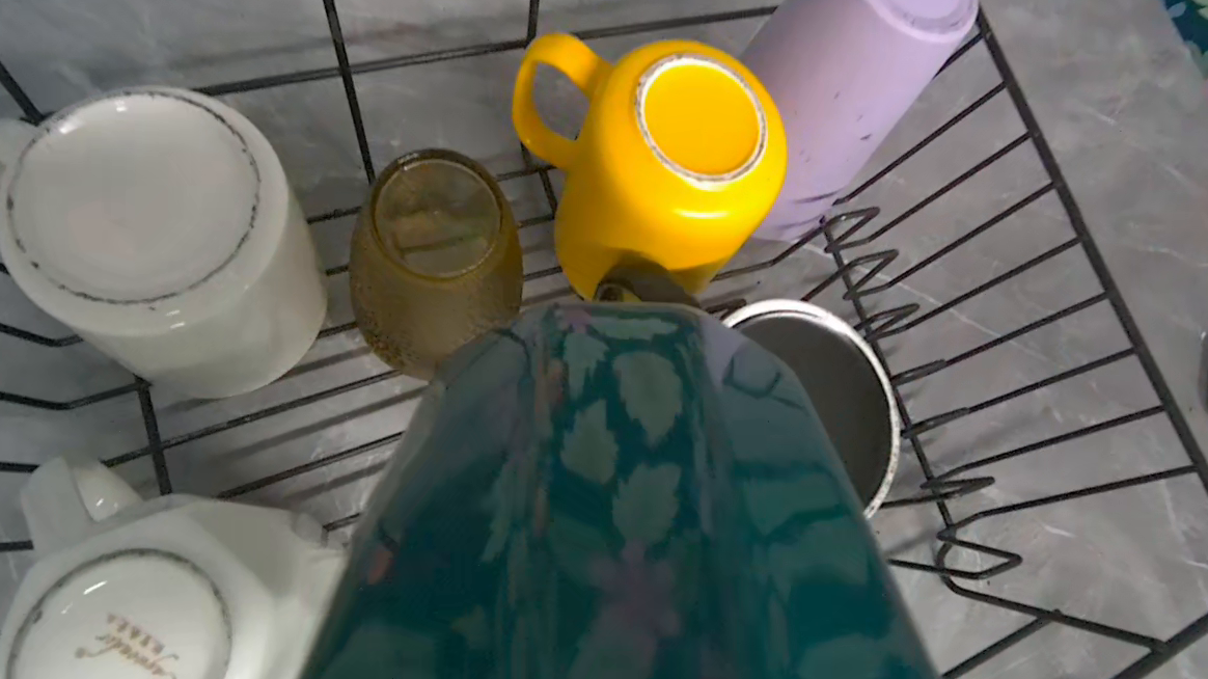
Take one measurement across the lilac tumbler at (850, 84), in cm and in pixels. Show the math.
Physical size ≈ 6.7 cm
Edge pixels: (769, 20), (897, 121)
Apparent size = sqrt((897 - 769)^2 + (121 - 20)^2) = 163 px
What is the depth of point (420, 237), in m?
0.240
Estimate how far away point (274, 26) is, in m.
0.360
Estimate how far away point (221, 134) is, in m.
0.230
